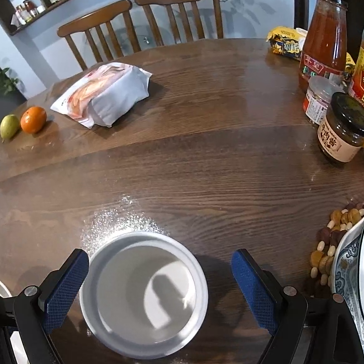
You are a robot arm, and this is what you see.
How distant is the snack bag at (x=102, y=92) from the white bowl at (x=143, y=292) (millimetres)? I'd say 236 millimetres.
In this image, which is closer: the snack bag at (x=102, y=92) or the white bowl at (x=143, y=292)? Pretty sure it's the white bowl.
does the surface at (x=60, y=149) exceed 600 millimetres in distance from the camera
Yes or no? no
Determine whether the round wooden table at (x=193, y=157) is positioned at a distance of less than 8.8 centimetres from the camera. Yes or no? no
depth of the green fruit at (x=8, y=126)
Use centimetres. Maybe 31.1 centimetres.
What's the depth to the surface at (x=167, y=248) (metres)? Depth: 0.114 metres.
